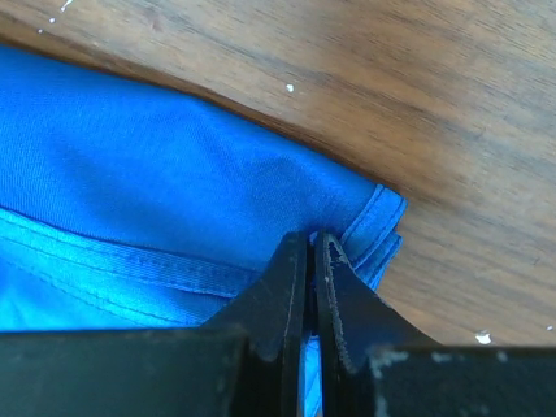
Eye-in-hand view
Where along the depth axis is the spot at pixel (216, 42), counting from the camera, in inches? 5.3 in
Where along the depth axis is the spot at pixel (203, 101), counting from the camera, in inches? 5.7 in
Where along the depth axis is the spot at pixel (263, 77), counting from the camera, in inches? 5.4 in
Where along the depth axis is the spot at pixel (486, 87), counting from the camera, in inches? 4.9 in
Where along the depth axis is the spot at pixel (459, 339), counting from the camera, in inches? 6.7 in
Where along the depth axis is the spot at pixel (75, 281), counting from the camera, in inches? 7.4 in
